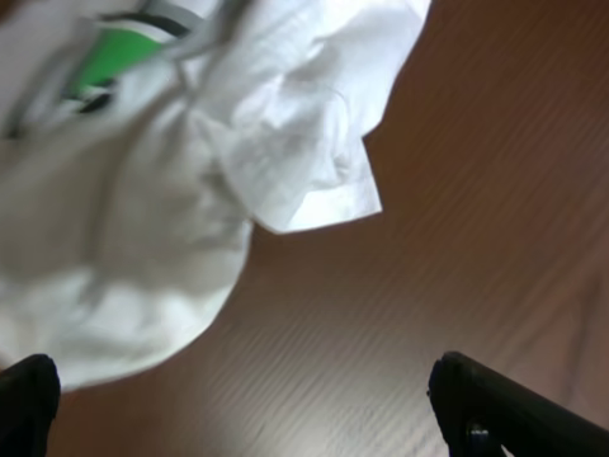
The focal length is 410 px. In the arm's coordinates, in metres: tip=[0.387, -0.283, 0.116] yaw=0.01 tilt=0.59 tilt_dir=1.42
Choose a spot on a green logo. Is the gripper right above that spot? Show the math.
Green logo: at (109, 57)
Spot straight below the gripper: (218, 324)
Gap right in the image ≈ -0.054 m
Gap up in the image ≈ 0.123 m
Image right, in the arm's axes = (cos(yaw), sin(yaw)) = (cos(0.01), sin(0.01)) = (1.000, 0.010)
Image up, in the arm's axes = (-sin(yaw), cos(yaw)) = (-0.010, 1.000)
Move = gap right × image right + gap up × image up = -0.054 × (1.000, 0.010) + 0.123 × (-0.010, 1.000) = (-0.055, 0.122) m
Goal = tip + move = (0.387, -0.283) + (-0.055, 0.122) = (0.332, -0.161) m
Length of the move = √((-0.055)² + 0.122²) = 0.134 m
Lined up (within 0.02 m)? 0.134 ≥ 0.02, so no
